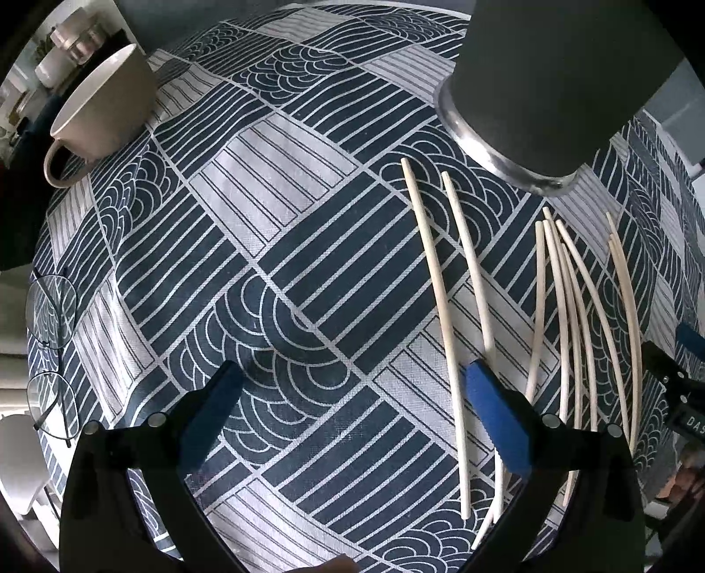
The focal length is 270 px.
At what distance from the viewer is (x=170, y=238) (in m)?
0.13

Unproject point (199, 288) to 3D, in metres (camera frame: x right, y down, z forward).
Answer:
(-0.078, 0.000, 0.124)

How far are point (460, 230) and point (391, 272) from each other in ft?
0.14

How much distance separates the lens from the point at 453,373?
0.11 meters

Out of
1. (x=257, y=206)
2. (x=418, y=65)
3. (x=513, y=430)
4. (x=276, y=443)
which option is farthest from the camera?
(x=418, y=65)

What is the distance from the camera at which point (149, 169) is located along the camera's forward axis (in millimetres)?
141

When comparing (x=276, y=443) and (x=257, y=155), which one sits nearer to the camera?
(x=276, y=443)

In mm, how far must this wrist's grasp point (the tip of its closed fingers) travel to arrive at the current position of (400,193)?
87

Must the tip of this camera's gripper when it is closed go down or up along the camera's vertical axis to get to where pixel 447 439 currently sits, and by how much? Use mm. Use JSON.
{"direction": "down", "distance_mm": 37}

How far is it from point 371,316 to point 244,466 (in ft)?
0.32

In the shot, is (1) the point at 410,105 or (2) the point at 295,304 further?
(1) the point at 410,105

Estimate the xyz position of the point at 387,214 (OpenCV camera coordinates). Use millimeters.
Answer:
(18, -36, 131)

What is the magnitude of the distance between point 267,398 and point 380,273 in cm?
7.8

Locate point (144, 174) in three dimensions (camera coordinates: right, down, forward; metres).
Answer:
(-0.147, -0.081, 0.140)

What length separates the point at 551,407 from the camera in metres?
0.11

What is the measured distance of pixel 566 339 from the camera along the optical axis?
11.3 cm

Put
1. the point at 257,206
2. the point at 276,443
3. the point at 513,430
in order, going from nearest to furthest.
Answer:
the point at 513,430 < the point at 276,443 < the point at 257,206

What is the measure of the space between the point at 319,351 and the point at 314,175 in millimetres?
90

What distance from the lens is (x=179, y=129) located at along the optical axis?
0.485ft

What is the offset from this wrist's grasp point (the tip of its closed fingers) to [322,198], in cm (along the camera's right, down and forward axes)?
(-1.4, -8.1, 0.3)

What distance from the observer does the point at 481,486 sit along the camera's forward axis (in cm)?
10.2

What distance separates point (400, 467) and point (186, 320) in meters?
0.13

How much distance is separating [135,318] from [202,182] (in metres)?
0.09

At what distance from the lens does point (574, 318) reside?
114 millimetres

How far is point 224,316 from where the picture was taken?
0.398 ft

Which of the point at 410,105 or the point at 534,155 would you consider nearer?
the point at 534,155

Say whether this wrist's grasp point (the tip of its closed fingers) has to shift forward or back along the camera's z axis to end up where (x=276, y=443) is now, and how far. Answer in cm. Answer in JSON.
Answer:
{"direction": "back", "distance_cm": 2.1}
